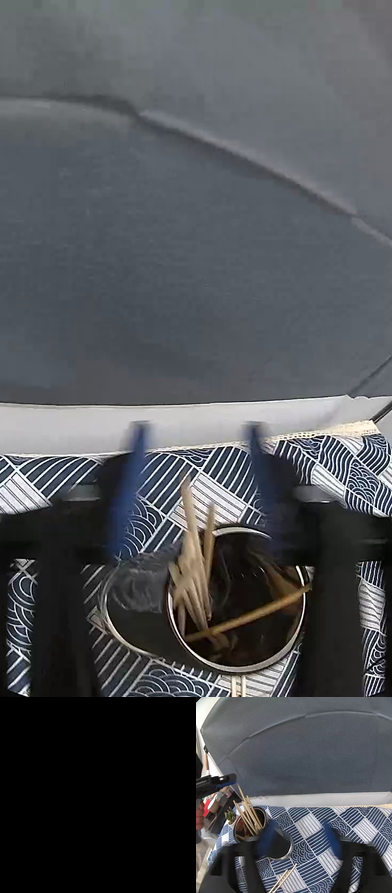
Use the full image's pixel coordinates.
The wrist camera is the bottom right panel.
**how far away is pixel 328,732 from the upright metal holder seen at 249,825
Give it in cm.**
Measured in 3D, the distance from the upright metal holder seen at 249,825 to pixel 328,732 is 32.7 centimetres.

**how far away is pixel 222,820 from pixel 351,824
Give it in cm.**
Measured in 3D, the distance from pixel 351,824 to pixel 222,820 is 72.0 centimetres.

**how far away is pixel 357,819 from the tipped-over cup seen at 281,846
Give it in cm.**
Measured in 3D, the distance from the tipped-over cup seen at 281,846 to pixel 357,819 is 26.6 centimetres.

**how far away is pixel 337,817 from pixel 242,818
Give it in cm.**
Measured in 3D, the distance from pixel 242,818 to pixel 337,817 is 30.1 centimetres.

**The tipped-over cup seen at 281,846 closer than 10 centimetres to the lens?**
nope

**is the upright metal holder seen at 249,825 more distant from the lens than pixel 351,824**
nope

